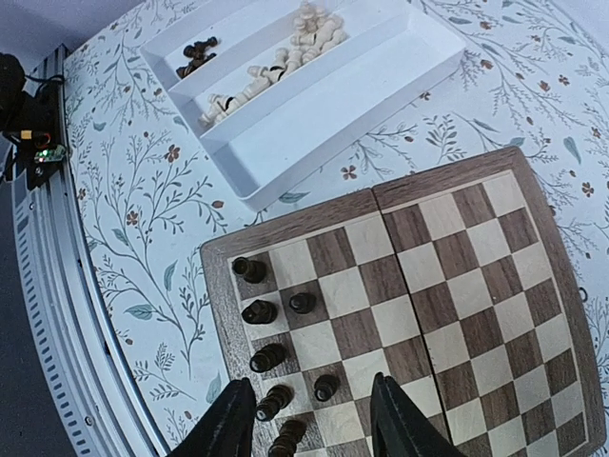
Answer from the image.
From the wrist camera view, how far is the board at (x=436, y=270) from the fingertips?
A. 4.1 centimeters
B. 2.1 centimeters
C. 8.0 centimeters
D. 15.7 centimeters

D

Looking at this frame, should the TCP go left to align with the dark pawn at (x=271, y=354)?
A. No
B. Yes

B

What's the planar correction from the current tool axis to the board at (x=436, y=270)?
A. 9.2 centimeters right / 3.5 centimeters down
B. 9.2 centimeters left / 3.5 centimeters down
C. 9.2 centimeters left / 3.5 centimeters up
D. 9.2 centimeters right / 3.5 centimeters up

A

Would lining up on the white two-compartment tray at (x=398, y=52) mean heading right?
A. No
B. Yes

B

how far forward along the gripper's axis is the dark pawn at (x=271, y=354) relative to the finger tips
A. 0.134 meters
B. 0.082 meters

B

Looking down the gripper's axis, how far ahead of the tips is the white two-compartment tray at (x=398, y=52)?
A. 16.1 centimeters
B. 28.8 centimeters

B

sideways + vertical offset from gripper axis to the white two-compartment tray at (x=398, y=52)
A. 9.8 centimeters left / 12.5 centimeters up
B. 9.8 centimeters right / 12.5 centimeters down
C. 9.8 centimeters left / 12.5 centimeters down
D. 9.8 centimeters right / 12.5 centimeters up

D

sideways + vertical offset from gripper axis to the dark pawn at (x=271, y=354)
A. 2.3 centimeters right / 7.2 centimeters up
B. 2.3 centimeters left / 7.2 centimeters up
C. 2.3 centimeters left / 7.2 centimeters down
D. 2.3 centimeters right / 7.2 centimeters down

C

